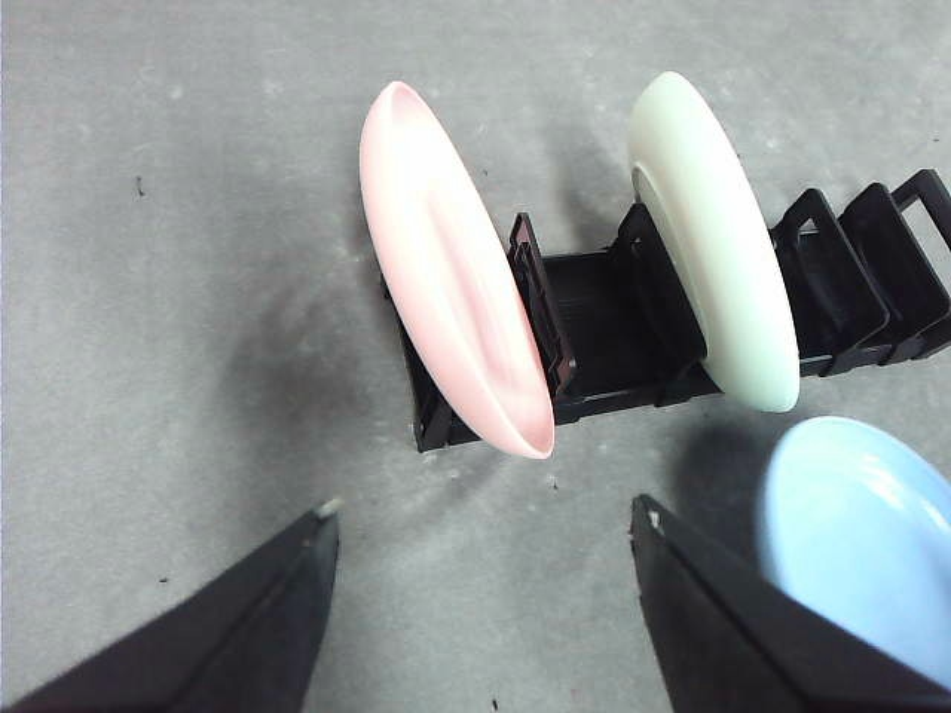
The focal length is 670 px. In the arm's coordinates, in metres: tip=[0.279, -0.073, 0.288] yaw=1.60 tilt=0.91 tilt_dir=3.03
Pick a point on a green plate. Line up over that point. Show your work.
Green plate: pixel (713, 239)
Going straight down, the gripper lands at: (396, 678)
Error right in the image: about 0.121 m
Error up in the image: about 0.166 m
Image right, in the arm's axes = (cos(yaw), sin(yaw)) = (cos(1.60), sin(1.60)) = (-0.029, 1.000)
Image up, in the arm's axes = (-sin(yaw), cos(yaw)) = (-1.000, -0.029)
Move = error right * image right + error up * image up = 0.121 * (-0.029, 1.000) + 0.166 * (-1.000, -0.029) = (-0.170, 0.116) m
New position = tip + move = (0.279, -0.073) + (-0.170, 0.116) = (0.109, 0.043) m
Distance to move = sqrt((-0.170)^2 + 0.116^2) = 0.206 m
Lined up to begin with (within 0.02 m)? 0.206 >= 0.02, so no
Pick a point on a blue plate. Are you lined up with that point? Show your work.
Blue plate: pixel (870, 536)
Going straight down, the gripper lands at: (396, 678)
Error right in the image: about 0.281 m
Error up in the image: about 0.081 m
Image right, in the arm's axes = (cos(yaw), sin(yaw)) = (cos(1.60), sin(1.60)) = (-0.029, 1.000)
Image up, in the arm's axes = (-sin(yaw), cos(yaw)) = (-1.000, -0.029)
Move = error right * image right + error up * image up = 0.281 * (-0.029, 1.000) + 0.081 * (-1.000, -0.029) = (-0.089, 0.279) m
New position = tip + move = (0.279, -0.073) + (-0.089, 0.279) = (0.190, 0.206) m
Distance to move = sqrt((-0.089)^2 + 0.279^2) = 0.293 m
Lined up (within 0.02 m)? 0.293 >= 0.02, so no
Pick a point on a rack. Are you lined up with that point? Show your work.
Rack: pixel (595, 318)
Going straight down, the gripper lands at: (396, 678)
Error right in the image: about 0.119 m
Error up in the image: about 0.222 m
Image right, in the arm's axes = (cos(yaw), sin(yaw)) = (cos(1.60), sin(1.60)) = (-0.029, 1.000)
Image up, in the arm's axes = (-sin(yaw), cos(yaw)) = (-1.000, -0.029)
Move = error right * image right + error up * image up = 0.119 * (-0.029, 1.000) + 0.222 * (-1.000, -0.029) = (-0.225, 0.113) m
New position = tip + move = (0.279, -0.073) + (-0.225, 0.113) = (0.054, 0.040) m
Distance to move = sqrt((-0.225)^2 + 0.113^2) = 0.252 m
Lined up (within 0.02 m)? 0.252 >= 0.02, so no
